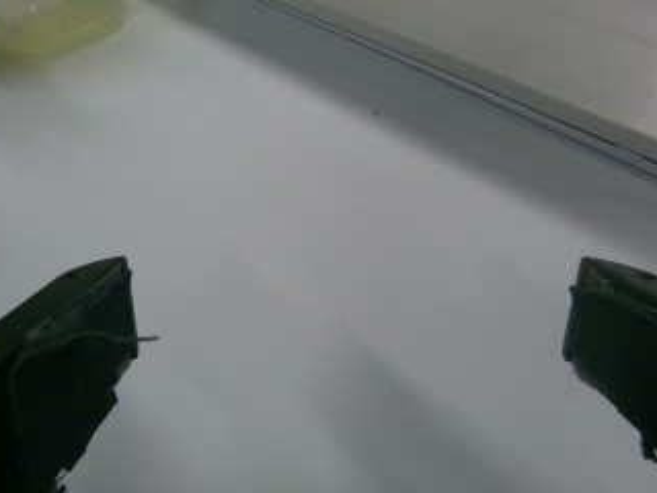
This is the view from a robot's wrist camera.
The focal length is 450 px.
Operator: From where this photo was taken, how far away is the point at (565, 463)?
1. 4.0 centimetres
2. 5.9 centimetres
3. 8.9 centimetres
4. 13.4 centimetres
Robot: 4.
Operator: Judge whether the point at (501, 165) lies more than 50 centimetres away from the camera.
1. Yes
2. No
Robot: 2.
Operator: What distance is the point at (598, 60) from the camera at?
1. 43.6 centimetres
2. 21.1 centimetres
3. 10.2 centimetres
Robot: 2.
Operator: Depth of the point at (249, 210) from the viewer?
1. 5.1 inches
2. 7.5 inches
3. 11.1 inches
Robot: 2.
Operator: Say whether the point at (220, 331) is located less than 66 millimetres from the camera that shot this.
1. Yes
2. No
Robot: 2.
